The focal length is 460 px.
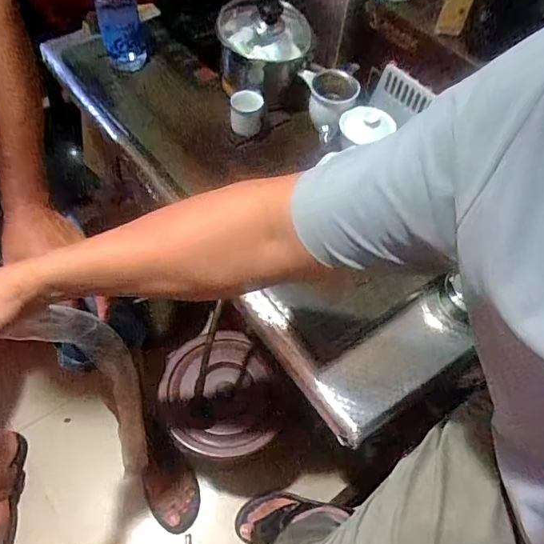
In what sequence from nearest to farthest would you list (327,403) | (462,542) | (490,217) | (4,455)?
(490,217) → (462,542) → (327,403) → (4,455)

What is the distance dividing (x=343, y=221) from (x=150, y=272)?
19.2cm

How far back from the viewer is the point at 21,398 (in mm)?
997

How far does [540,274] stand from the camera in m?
0.236

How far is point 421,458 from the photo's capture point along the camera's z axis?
1.603 feet

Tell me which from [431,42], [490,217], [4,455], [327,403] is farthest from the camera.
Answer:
[4,455]

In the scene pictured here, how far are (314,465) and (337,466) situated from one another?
0.048 metres

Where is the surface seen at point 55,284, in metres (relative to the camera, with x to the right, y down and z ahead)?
(-0.202, 0.014, 0.430)

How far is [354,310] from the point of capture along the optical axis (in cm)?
62.8

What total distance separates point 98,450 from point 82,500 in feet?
0.381

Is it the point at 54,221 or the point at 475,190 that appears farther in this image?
the point at 54,221

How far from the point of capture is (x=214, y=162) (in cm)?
78.9

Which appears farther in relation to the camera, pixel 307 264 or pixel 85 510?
pixel 85 510

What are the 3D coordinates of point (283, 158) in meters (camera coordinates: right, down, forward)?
(0.018, -0.183, 0.818)

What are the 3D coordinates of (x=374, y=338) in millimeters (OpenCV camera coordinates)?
(143, 96, 649)

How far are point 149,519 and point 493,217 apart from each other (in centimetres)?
98.7

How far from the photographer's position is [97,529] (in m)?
0.922

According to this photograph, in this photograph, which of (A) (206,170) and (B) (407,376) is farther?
(A) (206,170)

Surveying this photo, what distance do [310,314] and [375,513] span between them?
0.258 metres

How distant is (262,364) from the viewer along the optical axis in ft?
2.616

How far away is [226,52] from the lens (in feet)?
2.659

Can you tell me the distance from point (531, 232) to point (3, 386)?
1.087 m

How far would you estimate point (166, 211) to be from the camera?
0.437 m
